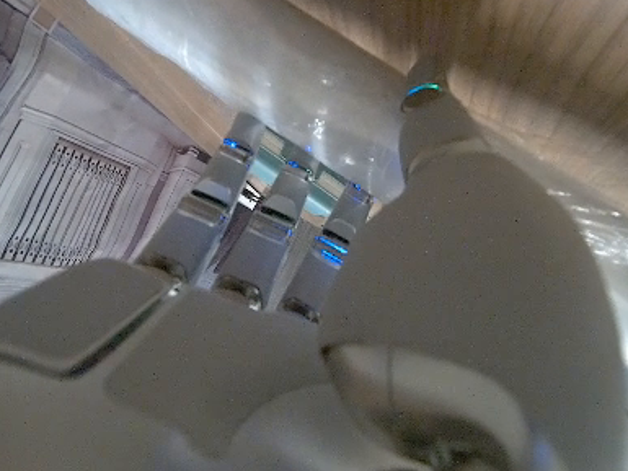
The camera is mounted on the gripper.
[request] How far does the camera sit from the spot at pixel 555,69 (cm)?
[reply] Around 11.9 centimetres.
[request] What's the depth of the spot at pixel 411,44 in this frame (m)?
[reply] Around 0.150 metres.
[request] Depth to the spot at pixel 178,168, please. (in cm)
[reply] Around 83.6 centimetres.
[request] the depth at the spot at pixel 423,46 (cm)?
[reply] Around 14.7 centimetres.
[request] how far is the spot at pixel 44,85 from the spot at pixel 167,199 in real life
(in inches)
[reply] Around 13.0 inches.
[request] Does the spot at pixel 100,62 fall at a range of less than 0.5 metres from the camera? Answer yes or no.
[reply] No.
